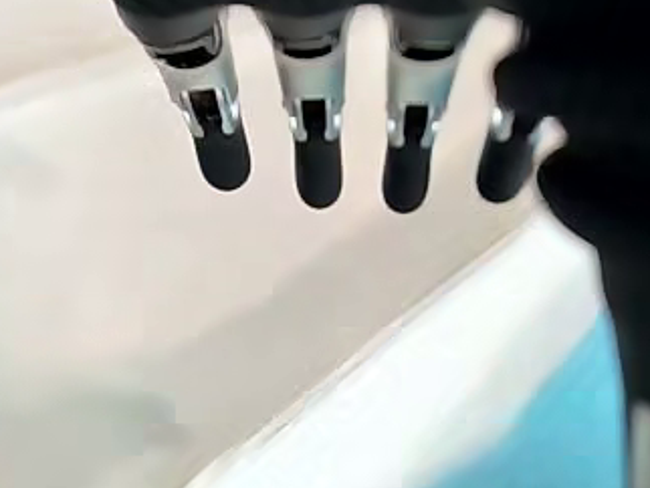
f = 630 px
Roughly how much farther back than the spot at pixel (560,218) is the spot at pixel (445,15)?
roughly 3.8 cm
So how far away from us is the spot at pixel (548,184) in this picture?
roughly 6.7 cm
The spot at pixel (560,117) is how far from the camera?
roughly 6.1 cm
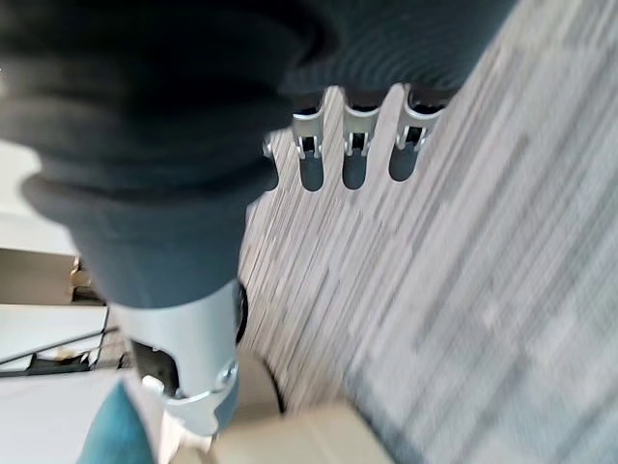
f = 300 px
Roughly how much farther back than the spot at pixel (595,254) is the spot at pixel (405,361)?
roughly 22.8 cm
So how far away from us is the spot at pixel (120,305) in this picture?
roughly 6.0 cm
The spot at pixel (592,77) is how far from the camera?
roughly 49.5 cm
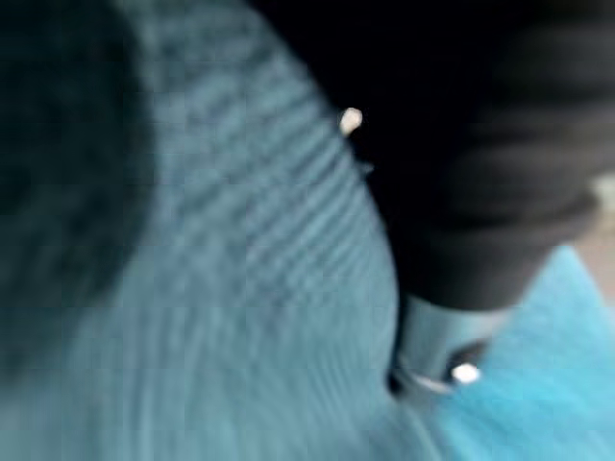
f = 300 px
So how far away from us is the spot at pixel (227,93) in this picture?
roughly 9.0 cm
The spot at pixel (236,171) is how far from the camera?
roughly 9.1 cm
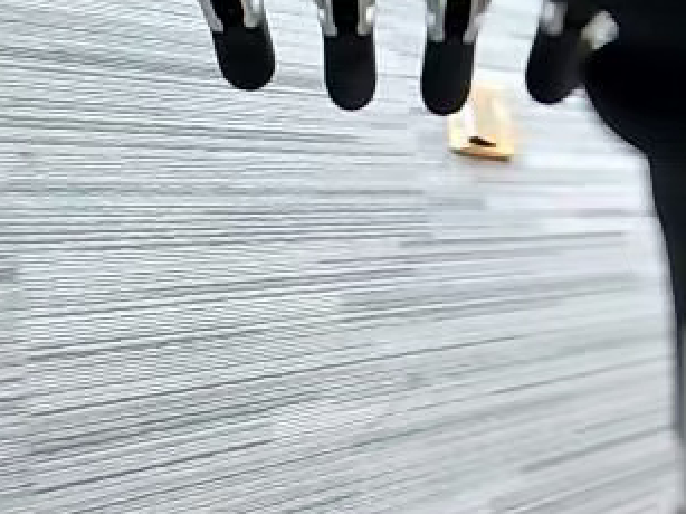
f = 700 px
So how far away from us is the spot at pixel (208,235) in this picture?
roughly 67.6 cm
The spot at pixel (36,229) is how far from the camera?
roughly 61.2 cm
